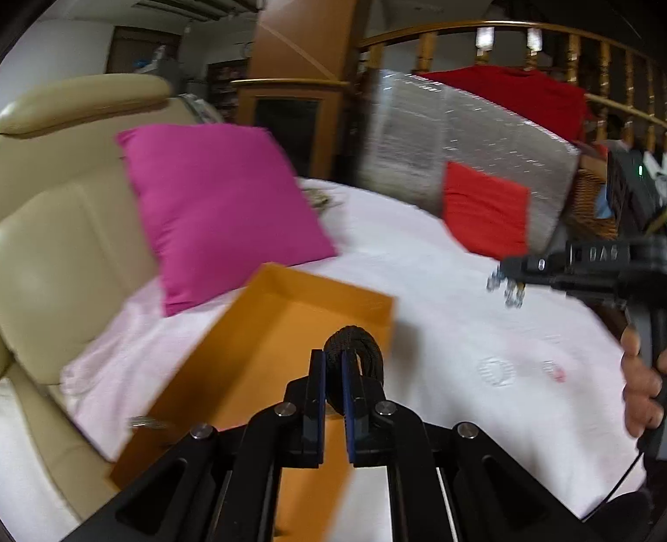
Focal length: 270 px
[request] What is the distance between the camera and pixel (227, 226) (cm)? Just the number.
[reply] 39.7
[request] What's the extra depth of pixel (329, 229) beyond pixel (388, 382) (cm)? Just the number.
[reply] 39.1
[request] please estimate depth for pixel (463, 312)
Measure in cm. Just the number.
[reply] 48.3
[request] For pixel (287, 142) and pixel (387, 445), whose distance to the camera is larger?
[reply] pixel (287, 142)
